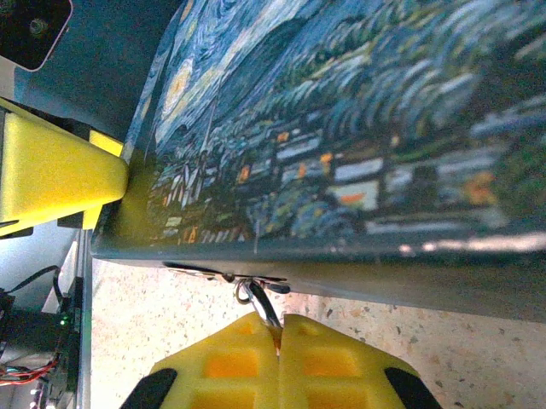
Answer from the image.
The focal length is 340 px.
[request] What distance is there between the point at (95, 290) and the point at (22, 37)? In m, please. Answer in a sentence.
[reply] The segment joining the point at (95, 290) and the point at (22, 37) has a length of 0.336 meters.
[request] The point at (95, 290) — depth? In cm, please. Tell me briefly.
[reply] The point at (95, 290) sits 41.8 centimeters from the camera.
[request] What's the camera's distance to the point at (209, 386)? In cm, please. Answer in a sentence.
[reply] From the viewpoint of this photo, the point at (209, 386) is 5.9 centimeters away.
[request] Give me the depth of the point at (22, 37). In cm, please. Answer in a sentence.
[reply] The estimated depth of the point at (22, 37) from the camera is 16.0 centimeters.
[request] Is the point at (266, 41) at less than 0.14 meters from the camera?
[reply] Yes.
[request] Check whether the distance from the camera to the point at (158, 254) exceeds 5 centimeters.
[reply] Yes.
